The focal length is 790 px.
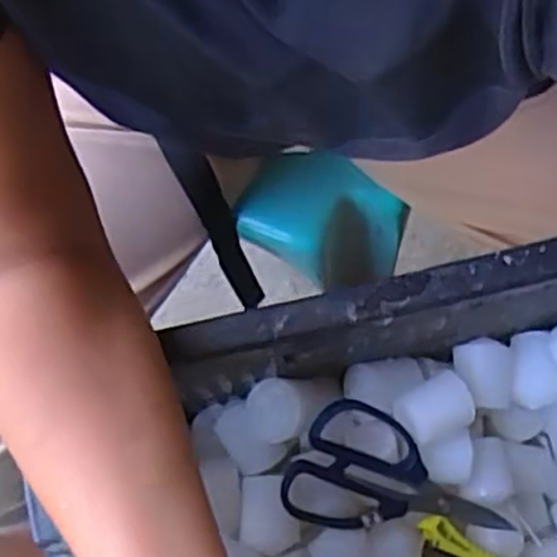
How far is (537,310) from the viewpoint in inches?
19.12

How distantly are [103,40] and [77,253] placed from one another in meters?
0.096

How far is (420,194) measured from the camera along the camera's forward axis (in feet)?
2.042

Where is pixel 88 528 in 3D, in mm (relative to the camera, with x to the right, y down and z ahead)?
(-77, 101, 313)

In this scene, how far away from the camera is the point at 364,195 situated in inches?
24.63

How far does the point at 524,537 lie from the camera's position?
0.525 m

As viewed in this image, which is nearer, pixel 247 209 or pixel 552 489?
pixel 552 489

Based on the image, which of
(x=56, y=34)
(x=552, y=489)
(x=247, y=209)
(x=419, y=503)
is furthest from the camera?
(x=247, y=209)

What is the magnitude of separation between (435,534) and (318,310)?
20.2 centimetres

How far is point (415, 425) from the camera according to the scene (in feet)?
1.574

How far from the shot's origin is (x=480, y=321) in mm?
493

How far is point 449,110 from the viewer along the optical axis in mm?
310

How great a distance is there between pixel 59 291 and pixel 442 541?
30.8 centimetres

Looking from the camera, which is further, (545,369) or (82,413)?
(545,369)

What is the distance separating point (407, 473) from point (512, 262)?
16.0 centimetres

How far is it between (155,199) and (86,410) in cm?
26.1

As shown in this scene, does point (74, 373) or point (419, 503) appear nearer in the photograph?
point (74, 373)

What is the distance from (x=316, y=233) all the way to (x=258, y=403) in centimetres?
19.2

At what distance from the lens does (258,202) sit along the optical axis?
617mm

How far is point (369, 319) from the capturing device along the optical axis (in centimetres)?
39.6

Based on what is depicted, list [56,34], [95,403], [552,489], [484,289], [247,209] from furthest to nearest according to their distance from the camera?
[247,209], [552,489], [484,289], [95,403], [56,34]

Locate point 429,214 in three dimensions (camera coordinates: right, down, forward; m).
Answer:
(0.119, -0.049, 0.625)

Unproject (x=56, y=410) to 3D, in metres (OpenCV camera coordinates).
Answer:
(-0.090, 0.054, 0.320)
